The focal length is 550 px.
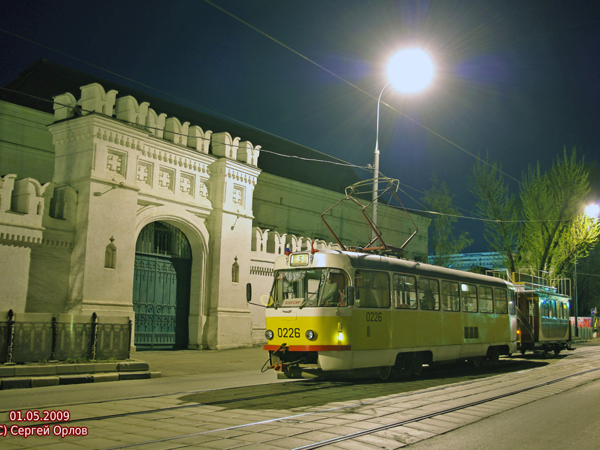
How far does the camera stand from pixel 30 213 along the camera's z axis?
17.5 meters

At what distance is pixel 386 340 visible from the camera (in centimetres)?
1319

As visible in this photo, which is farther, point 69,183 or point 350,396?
point 69,183

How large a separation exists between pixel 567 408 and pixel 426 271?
5.89 m

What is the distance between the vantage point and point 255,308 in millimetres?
25239

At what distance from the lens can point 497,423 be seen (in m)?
8.01

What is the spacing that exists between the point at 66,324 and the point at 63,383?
188 cm

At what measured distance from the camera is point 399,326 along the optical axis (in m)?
13.7

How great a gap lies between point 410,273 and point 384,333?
1.98m

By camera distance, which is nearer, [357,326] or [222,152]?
[357,326]

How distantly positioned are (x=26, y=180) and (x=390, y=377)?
12.9 metres

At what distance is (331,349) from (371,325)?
4.42 ft

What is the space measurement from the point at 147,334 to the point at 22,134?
31.4 ft

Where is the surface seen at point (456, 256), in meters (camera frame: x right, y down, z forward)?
(11.24, 2.29, 39.18)

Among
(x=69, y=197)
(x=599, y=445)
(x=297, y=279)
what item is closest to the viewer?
(x=599, y=445)

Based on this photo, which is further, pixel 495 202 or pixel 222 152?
pixel 495 202

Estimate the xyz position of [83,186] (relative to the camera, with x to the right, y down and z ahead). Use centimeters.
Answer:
(-748, -135, 1893)

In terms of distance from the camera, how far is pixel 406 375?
48.3 feet

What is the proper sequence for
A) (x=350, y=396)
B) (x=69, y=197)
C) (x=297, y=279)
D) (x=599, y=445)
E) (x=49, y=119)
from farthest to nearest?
(x=49, y=119) → (x=69, y=197) → (x=297, y=279) → (x=350, y=396) → (x=599, y=445)

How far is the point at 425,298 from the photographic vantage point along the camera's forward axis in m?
14.8

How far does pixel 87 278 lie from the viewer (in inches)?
723

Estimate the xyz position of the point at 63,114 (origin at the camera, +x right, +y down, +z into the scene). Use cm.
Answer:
(-858, -401, 1994)

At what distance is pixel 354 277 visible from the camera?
41.2 ft
